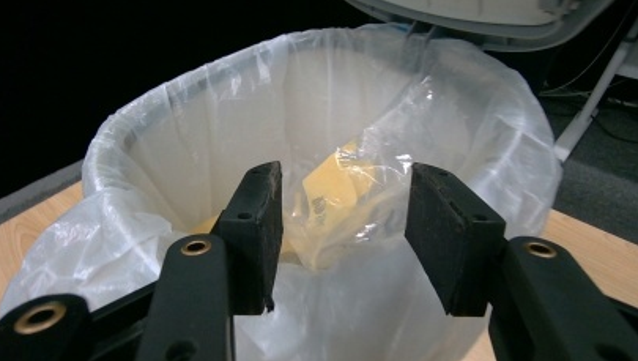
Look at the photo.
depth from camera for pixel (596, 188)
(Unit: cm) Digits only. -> 126.2
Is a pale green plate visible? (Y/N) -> N
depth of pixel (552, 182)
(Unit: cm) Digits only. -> 14.8
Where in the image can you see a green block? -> not visible
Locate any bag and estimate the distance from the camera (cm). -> (339, 186), 23.5 cm
